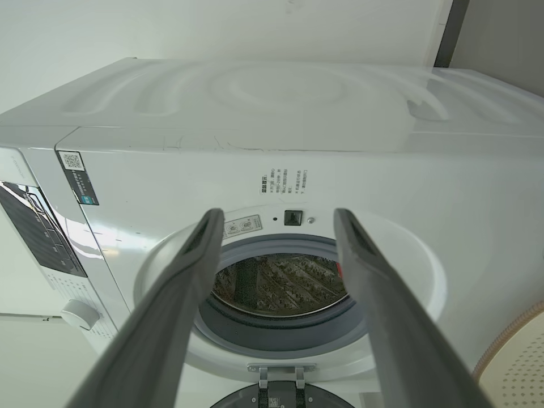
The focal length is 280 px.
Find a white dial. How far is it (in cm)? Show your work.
Position in the image: (80, 315)
Edges: (65, 306), (95, 324)
Size in pixels = √((95 - 65)² + (324 - 306)²) = 35 px
Physical size ≈ 5.2 cm
Distance = focal length × physical size / size in pixels = 280 × 5.2 / 35 = 41.6 cm
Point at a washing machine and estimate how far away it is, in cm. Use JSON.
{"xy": [483, 180], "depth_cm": 29.7}
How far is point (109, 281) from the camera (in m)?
0.387
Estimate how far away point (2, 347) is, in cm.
117.0
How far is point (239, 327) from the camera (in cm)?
58.1
